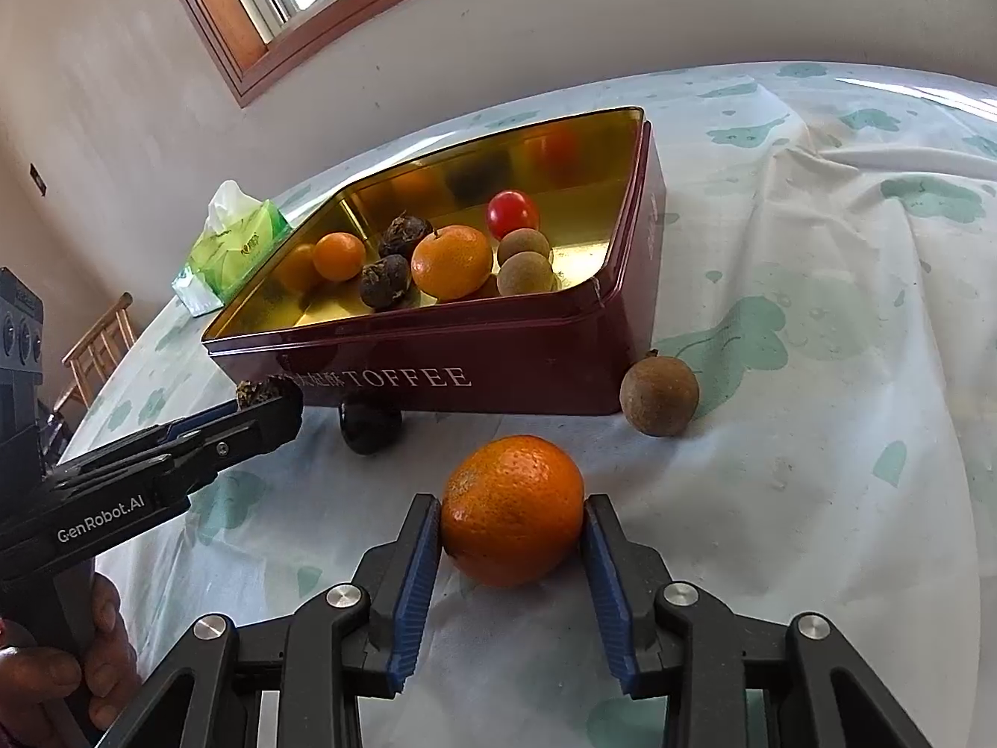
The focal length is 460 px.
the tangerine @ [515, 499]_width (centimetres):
3
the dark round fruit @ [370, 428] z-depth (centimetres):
17
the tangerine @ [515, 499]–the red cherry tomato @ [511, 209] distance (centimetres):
17
